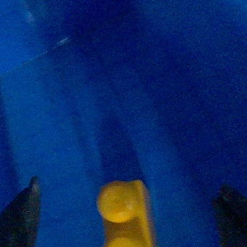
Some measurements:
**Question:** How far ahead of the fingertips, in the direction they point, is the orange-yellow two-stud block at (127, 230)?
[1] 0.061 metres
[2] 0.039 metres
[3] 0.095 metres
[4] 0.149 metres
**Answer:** 1

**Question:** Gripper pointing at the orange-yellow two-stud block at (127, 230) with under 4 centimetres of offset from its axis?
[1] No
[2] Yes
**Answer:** 1

